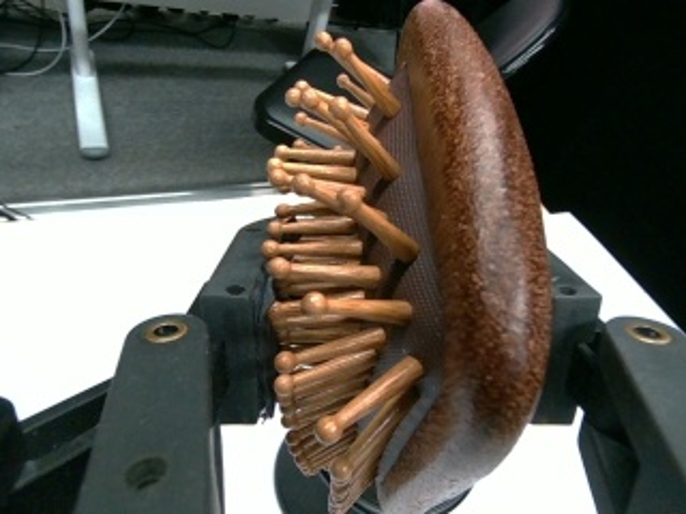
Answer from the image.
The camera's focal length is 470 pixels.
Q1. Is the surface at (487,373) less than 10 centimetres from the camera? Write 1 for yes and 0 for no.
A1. 1

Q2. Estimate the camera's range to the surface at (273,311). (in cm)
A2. About 8.5 centimetres from the camera.

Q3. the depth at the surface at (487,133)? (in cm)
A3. 6.8 centimetres.

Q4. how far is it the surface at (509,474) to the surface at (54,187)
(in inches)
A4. They're about 47.3 inches apart.

